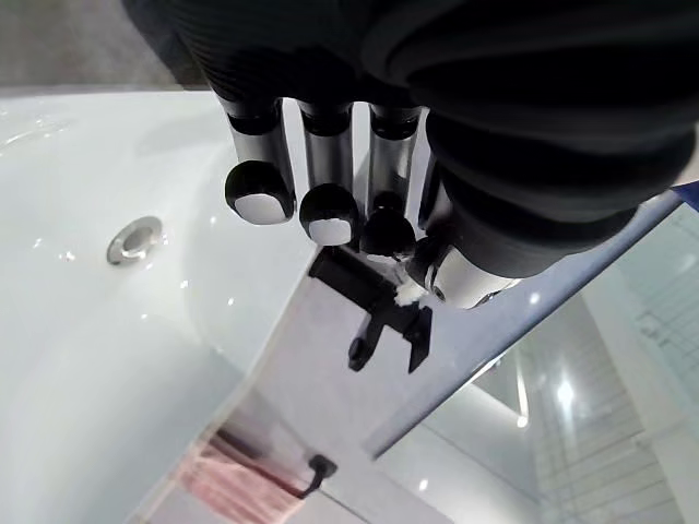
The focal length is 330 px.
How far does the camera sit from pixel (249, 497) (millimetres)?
roughly 802 millimetres
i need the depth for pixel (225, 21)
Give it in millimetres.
roughly 68 millimetres
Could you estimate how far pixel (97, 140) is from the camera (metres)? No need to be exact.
roughly 0.18 metres
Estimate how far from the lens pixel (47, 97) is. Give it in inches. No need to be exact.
roughly 5 inches
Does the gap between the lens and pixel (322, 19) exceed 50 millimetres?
yes
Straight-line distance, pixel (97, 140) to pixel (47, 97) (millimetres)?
roughly 48 millimetres
